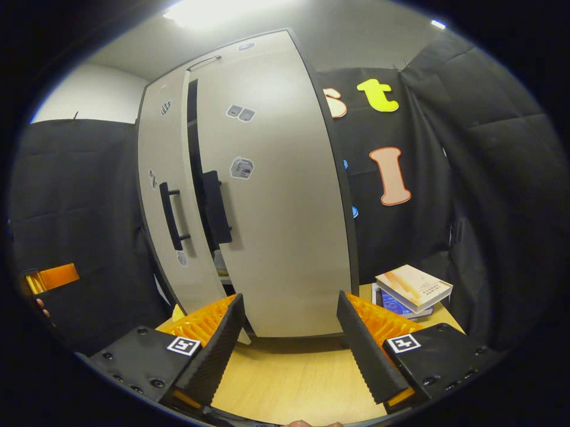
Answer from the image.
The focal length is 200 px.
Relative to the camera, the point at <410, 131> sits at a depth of 0.746 meters.
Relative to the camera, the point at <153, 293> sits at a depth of 0.742 meters.
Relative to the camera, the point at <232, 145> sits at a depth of 0.299 meters.
